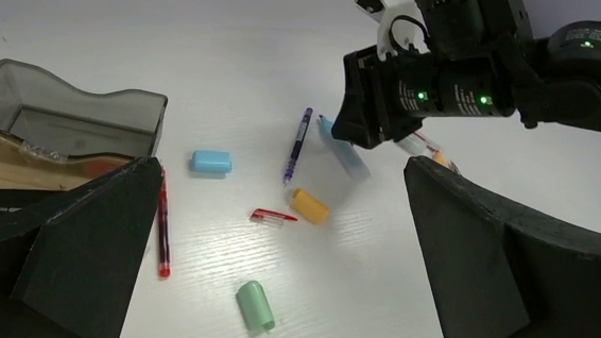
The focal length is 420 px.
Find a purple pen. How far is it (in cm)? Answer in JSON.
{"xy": [308, 112], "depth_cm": 54.4}
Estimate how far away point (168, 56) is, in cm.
53.6
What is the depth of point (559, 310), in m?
0.064
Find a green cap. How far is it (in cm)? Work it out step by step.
Location: (251, 298)
Edges: (246, 283), (262, 329)
Apparent size = sqrt((262 - 246)**2 + (329 - 283)**2) = 49 px
True size ~ 4.2 cm
Depth = focal length * true size / apparent size = 420 * 4.2 / 49 = 36.0 cm
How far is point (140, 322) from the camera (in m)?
0.356
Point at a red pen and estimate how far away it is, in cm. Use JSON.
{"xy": [164, 242], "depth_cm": 39.5}
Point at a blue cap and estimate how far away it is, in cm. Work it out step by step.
Location: (206, 161)
Edges: (191, 160), (232, 163)
Apparent size = sqrt((232 - 191)**2 + (163 - 160)**2) = 41 px
True size ~ 4.3 cm
Depth = focal length * true size / apparent size = 420 * 4.3 / 41 = 44.0 cm
